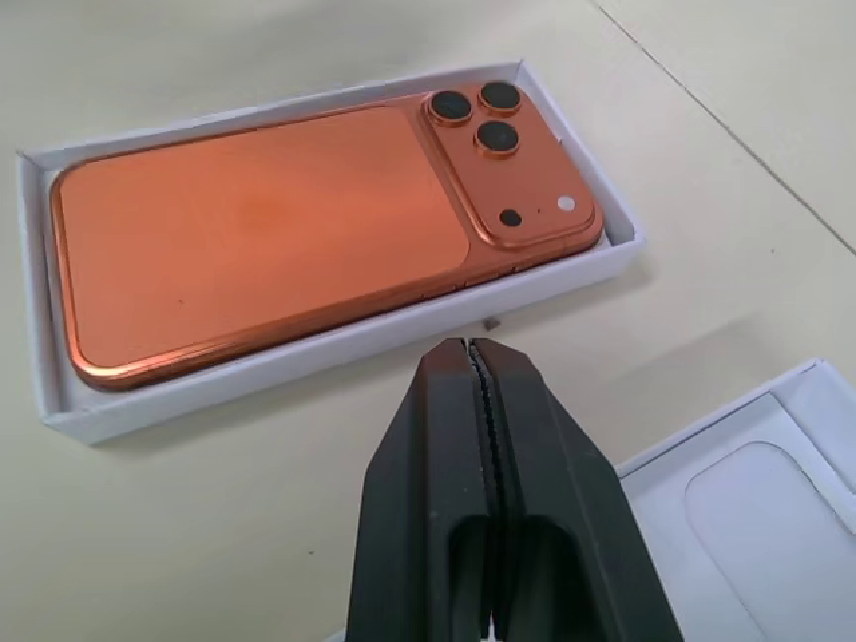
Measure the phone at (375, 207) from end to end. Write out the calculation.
Physical size ≈ 16.8 cm
Edge pixels: (60, 286), (569, 159)
Size in pixels = √((569 − 60)² + (286 − 159)²) = 525 px
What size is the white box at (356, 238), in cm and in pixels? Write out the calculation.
Physical size ≈ 19.5 cm
Edge pixels: (27, 304), (613, 187)
Size in pixels = √((613 − 27)² + (304 − 187)²) = 598 px
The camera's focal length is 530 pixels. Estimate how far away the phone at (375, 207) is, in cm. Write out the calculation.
Depth = focal length × physical size ÷ size in pixels = 530 × 16.8 ÷ 525 = 17.0 cm
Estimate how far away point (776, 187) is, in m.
0.230
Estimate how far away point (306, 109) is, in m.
0.204
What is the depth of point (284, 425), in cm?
15.7
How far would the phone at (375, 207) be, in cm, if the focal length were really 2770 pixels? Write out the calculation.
Depth = focal length × physical size ÷ size in pixels = 2770 × 16.8 ÷ 525 = 88.6 cm
